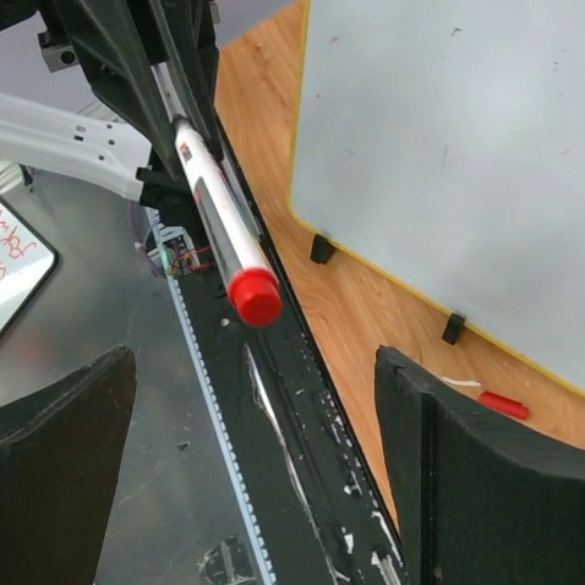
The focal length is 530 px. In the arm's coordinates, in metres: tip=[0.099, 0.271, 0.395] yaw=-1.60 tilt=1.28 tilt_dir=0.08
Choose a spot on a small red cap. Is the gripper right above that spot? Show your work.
Small red cap: at (252, 291)
Going straight down, the gripper lands at: (416, 460)
Gap right in the image ≈ 0.018 m (as if seen from straight overhead; perspective puts the point's pixel left of the landing spot)
Gap up in the image ≈ 0.000 m
Image right, in the arm's axes = (cos(yaw), sin(yaw)) = (cos(-1.60), sin(-1.60)) = (-0.029, -1.000)
Image up, in the arm's axes = (-sin(yaw), cos(yaw)) = (1.000, -0.029)
Move = gap right × image right + gap up × image up = 0.018 × (-0.029, -1.000) + 0.000 × (1.000, -0.029) = (-0.001, -0.018) m
New position = tip + move = (0.099, 0.271) + (-0.001, -0.018) = (0.098, 0.253) m
Distance to move = √((-0.001)² + (-0.018)²) = 0.018 m
Lined up (within 0.02 m)? 0.018 < 0.02, so yes
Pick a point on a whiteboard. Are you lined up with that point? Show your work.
Whiteboard: at (548, 141)
Going straight down, the gripper lands at: (416, 460)
Gap right in the image ≈ 0.128 m
Gap up in the image ≈ 0.187 m
Image right, in the arm's axes = (cos(yaw), sin(yaw)) = (cos(-1.60), sin(-1.60)) = (-0.029, -1.000)
Image up, in the arm's axes = (-sin(yaw), cos(yaw)) = (1.000, -0.029)
Move = gap right × image right + gap up × image up = 0.128 × (-0.029, -1.000) + 0.187 × (1.000, -0.029) = (0.183, -0.133) m
New position = tip + move = (0.099, 0.271) + (0.183, -0.133) = (0.282, 0.138) m
Distance to move = √(0.183² + (-0.133)²) = 0.226 m
Lined up (within 0.02 m)? 0.226 ≥ 0.02, so no
